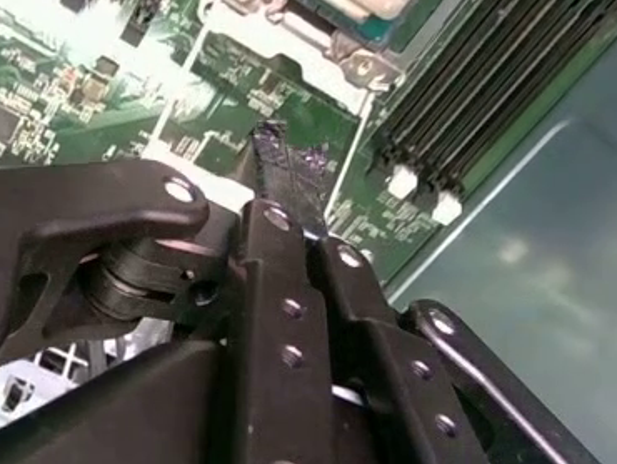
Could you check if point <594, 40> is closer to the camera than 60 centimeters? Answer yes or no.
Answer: yes
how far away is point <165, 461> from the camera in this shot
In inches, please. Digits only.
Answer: 2.6
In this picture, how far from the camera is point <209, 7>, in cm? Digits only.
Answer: 21.0
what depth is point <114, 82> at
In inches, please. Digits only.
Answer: 8.7
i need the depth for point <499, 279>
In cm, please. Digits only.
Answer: 23.0
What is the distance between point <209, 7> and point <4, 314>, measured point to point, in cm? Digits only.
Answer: 16.3
